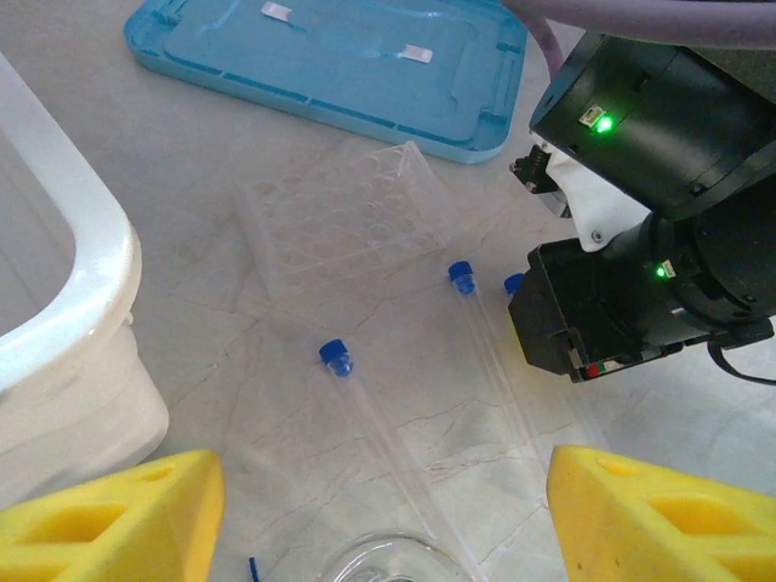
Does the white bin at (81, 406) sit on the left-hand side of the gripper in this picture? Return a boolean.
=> true
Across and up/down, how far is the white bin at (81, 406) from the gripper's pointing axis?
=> left by 98 millimeters / down by 28 millimeters
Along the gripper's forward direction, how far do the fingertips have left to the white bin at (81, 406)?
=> 53 millimeters
